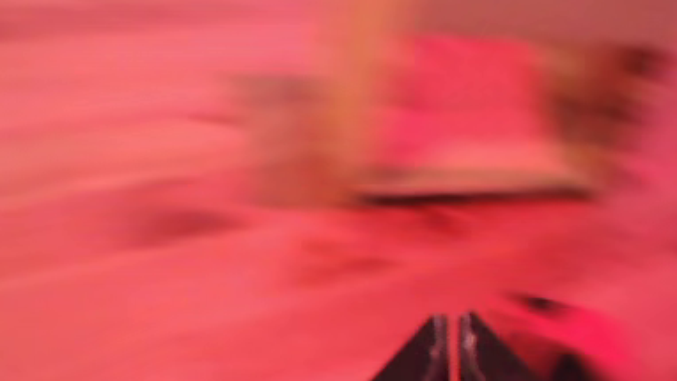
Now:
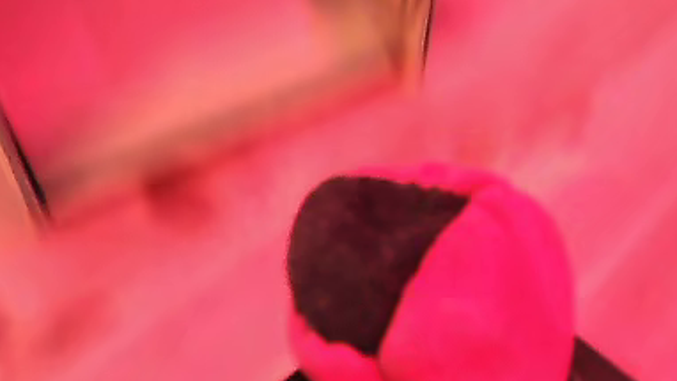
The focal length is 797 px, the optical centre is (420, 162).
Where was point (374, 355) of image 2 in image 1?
moved
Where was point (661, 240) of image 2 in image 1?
out of view
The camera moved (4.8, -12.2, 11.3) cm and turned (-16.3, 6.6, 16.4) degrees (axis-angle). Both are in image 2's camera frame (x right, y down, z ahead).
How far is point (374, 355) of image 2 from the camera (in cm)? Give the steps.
Same point in image 1: it moved, so can't triangulate
Depth by eye ≈ 9.2 cm
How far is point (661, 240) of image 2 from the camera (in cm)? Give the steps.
Same point in image 1: out of view, so can't triangulate
Depth by eye ≈ 34.1 cm
